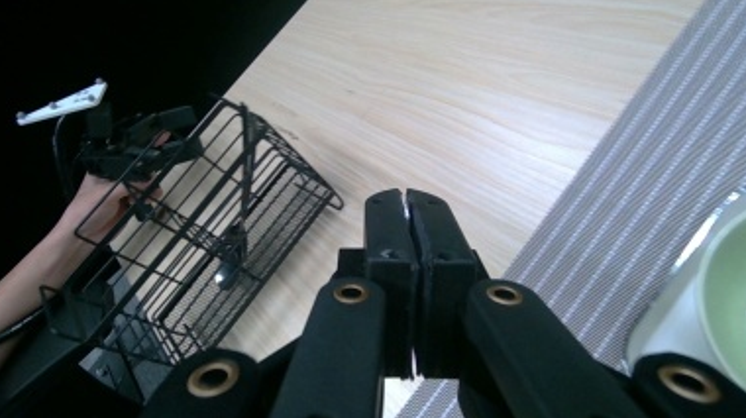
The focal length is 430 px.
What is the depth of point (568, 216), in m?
0.311
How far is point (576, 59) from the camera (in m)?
0.376
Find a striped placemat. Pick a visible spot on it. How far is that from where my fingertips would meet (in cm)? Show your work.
Where the fingertips would meet: at (392, 217), depth ~ 11.2 cm
Striped placemat: at (688, 148), depth ~ 29.6 cm
Ahead = object depth - fingertip depth = 29.6 - 11.2 = 18.4 cm
Right of the fingertips ~ 22.1 cm
Down from the fingertips ~ -3.7 cm
Total distance = sqrt(ahead**2 + right**2 + down**2) = sqrt(18.4**2 + 22.1**2 + (-3.7)**2) = 29.0 cm
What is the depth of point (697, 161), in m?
0.288
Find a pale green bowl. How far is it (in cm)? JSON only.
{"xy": [737, 295], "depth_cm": 21.7}
